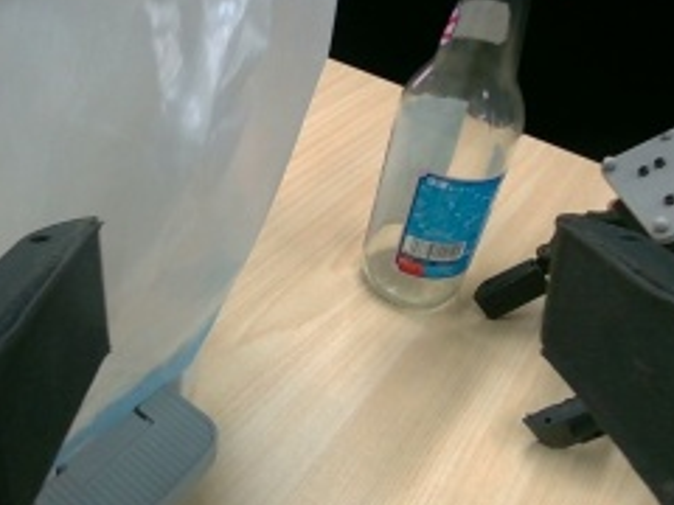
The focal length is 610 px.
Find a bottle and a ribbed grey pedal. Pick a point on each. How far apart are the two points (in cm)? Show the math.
Bottle: pixel (461, 116), depth ≈ 29.0 cm
Ribbed grey pedal: pixel (122, 481), depth ≈ 22.9 cm
Difference in the image plane ≈ 20.7 cm
Depth difference = 29.0 - 22.9 = 6.1 cm
Straight-line distance = sqrt(difference in the image plane^2 + depth difference^2) = sqrt(20.7^2 + 6.1^2) = 21.6 cm
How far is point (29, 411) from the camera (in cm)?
7.3
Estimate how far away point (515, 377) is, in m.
0.33
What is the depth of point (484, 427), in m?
0.30
